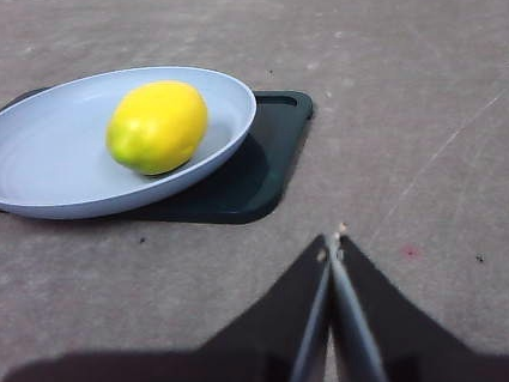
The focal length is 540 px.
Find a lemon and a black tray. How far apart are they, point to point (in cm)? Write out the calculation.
Lemon: pixel (157, 126), depth ≈ 33.9 cm
Black tray: pixel (264, 173), depth ≈ 36.8 cm
Difference in the image plane ≈ 7.0 cm
Depth difference = 36.8 - 33.9 = 2.9 cm
Straight-line distance = √(difference in the image plane² + depth difference²) = √(7.0² + 2.9²) = 7.6 cm
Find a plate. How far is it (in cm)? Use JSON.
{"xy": [23, 164], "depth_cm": 38.5}
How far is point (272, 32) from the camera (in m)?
0.61
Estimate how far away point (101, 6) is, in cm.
73.9
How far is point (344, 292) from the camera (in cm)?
10.2
